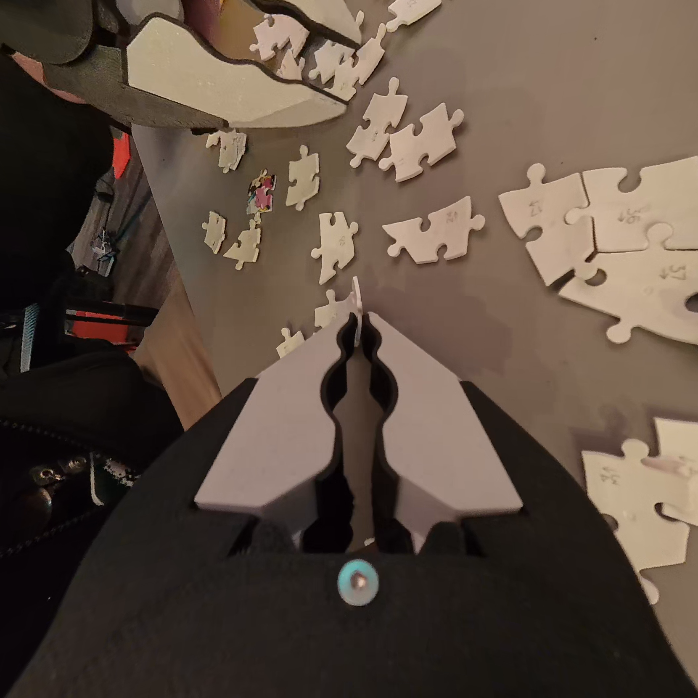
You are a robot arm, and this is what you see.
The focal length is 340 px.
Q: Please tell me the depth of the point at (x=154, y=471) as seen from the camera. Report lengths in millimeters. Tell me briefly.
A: The point at (x=154, y=471) sits about 71 mm away.
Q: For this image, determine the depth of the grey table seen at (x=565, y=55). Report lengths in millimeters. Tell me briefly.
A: The depth is 117 mm.
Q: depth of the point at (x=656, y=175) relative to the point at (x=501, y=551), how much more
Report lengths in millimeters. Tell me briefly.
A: Depth difference is 40 mm.
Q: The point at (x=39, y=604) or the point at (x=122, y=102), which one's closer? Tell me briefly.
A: The point at (x=122, y=102) is nearer.
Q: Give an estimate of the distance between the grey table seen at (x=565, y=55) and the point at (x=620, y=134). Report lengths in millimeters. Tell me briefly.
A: Roughly 39 mm in a straight line.
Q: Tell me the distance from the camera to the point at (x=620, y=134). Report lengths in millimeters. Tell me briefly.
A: Somewhere near 104 mm.
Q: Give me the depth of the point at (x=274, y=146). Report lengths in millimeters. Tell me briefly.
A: Close to 234 mm.
